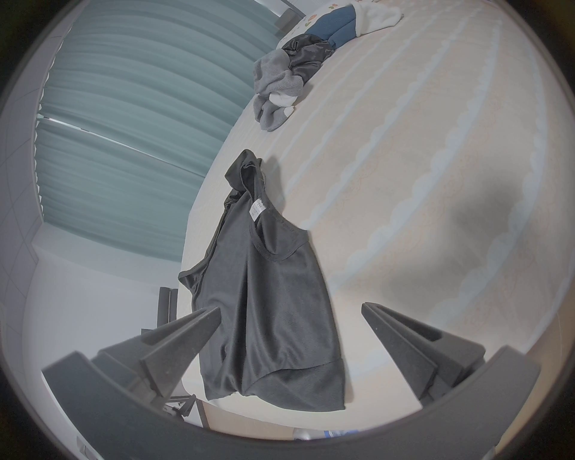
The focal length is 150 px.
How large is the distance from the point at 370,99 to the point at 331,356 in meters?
0.290

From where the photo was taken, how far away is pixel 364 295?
0.113m

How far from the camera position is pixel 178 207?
5.241 feet

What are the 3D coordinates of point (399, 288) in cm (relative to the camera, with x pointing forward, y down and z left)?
(9.5, 4.3, -8.2)

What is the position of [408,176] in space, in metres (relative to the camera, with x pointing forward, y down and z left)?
(0.107, -0.045, -0.103)

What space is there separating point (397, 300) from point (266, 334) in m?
0.148

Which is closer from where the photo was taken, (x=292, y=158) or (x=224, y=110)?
(x=292, y=158)

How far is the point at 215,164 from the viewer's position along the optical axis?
97.4 cm

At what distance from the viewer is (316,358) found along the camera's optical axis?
0.115 metres

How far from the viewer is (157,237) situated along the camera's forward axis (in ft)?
5.773

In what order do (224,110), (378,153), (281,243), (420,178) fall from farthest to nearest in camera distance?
(224,110), (281,243), (378,153), (420,178)

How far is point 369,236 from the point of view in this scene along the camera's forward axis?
12.3cm

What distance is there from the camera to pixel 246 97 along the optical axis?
1.084 m

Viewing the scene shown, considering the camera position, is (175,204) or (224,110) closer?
(224,110)

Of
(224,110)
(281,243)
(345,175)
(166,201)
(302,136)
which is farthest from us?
(166,201)

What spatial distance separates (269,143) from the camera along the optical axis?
13.16 inches

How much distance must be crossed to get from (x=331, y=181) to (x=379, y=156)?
2.34 inches

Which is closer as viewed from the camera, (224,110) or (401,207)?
(401,207)

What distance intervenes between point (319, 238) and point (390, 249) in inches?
2.84

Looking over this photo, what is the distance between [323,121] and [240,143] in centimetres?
47.0

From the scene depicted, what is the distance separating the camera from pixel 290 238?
19.2 centimetres

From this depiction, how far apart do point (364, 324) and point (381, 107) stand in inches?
9.07

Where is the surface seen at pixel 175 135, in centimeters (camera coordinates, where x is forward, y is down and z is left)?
(109.1, -86.7, 102.9)
